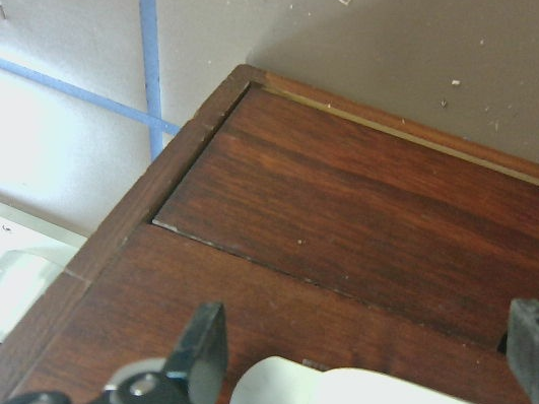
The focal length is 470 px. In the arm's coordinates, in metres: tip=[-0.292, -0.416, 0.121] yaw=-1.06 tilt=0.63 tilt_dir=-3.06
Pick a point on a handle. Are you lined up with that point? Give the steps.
Handle: pixel (335, 397)
Where the gripper would land if lowered straight down: (427, 100)
Offset right in the image ≈ -0.004 m
Offset up in the image ≈ -0.019 m
Image right, in the arm's axes = (cos(yaw), sin(yaw)) = (cos(-1.06), sin(-1.06)) = (0.489, -0.872)
Image up, in the arm's axes = (-sin(yaw), cos(yaw)) = (0.872, 0.489)
Move = offset right × image right + offset up × image up = -0.004 × (0.489, -0.872) + (-0.019) × (0.872, 0.489) = (-0.019, -0.006) m
Target = tip + move = (-0.292, -0.416) + (-0.019, -0.006) = (-0.311, -0.422) m
Length of the move = √((-0.019)² + (-0.006)²) = 0.01992 m
Lined up (within 0.02 m)? 0.01992 < 0.02, so yes
